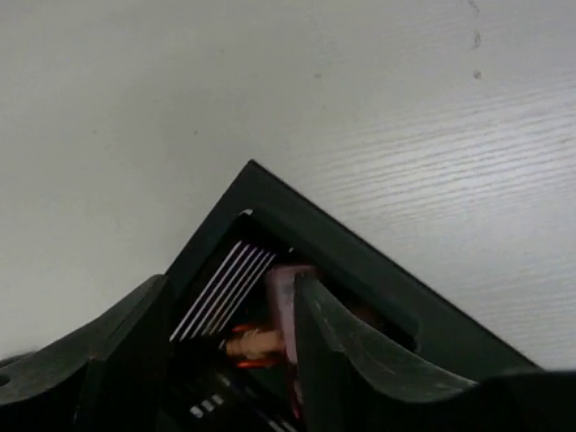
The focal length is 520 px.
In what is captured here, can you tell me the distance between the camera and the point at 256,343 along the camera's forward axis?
25.7 cm

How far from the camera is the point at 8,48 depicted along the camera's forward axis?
382mm

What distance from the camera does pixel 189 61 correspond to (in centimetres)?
34.9

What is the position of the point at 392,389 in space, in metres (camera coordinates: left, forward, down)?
(-0.014, 0.068, 0.023)

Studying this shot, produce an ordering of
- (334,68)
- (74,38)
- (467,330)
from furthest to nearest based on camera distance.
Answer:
(74,38) > (334,68) > (467,330)

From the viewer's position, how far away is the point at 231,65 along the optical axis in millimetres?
342

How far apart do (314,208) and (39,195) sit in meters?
0.254

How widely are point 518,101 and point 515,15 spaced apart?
53mm

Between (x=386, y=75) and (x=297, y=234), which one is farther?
(x=386, y=75)

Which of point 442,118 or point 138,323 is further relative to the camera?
point 442,118

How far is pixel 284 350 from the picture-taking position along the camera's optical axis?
0.252 metres

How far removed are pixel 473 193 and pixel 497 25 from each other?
0.335 feet

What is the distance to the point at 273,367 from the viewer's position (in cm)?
26.8

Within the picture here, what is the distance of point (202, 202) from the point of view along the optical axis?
33.0cm

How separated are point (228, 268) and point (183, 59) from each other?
0.197 metres

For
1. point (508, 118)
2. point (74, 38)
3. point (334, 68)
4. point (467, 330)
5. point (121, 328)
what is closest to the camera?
point (121, 328)

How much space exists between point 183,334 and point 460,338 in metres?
0.107

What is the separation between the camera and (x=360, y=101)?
32.1cm

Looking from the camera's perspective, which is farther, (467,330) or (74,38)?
(74,38)

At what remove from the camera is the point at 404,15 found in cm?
32.4

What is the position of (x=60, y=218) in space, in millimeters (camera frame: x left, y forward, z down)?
(159, 349, 2)

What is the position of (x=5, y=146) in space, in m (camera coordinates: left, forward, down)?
(0.210, 0.368, -0.052)

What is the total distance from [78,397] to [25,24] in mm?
400
